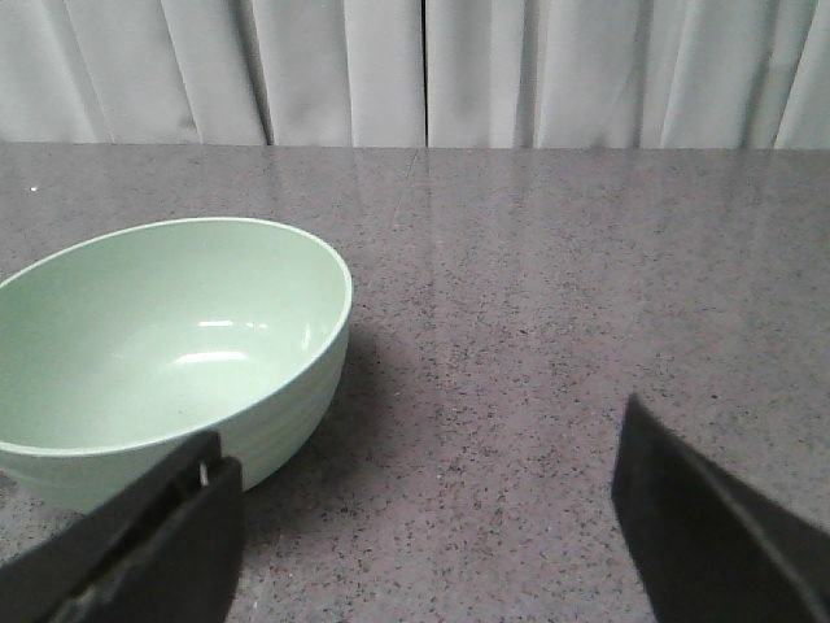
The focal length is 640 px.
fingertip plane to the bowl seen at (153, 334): 27.8 cm.
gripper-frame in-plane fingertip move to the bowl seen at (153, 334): 17.0 cm left, 9.6 cm down.
